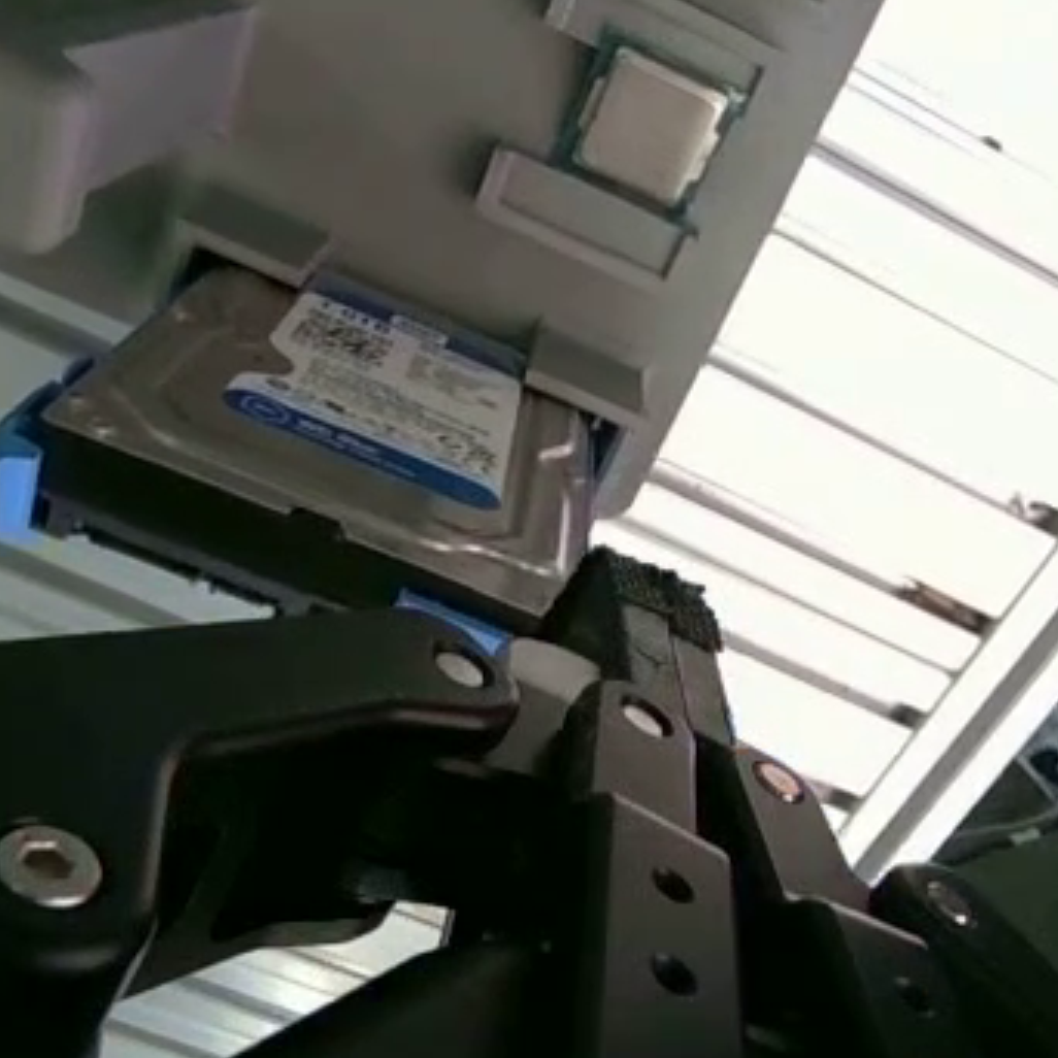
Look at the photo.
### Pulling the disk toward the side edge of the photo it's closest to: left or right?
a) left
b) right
a)

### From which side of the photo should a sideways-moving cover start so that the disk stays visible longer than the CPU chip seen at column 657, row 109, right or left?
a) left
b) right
b)

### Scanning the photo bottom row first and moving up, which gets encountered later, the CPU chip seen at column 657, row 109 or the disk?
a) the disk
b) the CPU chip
b)

